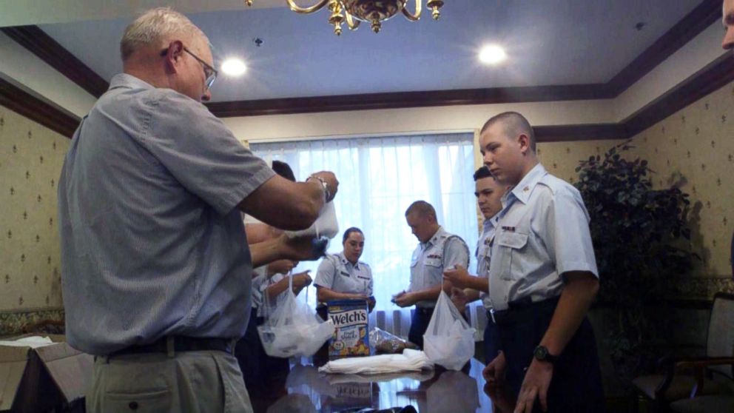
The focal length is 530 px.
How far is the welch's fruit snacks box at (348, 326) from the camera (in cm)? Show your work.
Endpoints: (349, 299), (349, 357)
Real size ≈ 23.0 cm
Size in the image = 357 − 299 = 58 px
Distance = focal length × real size ÷ size in the image = 530 × 23.0 ÷ 58 = 210.2 cm
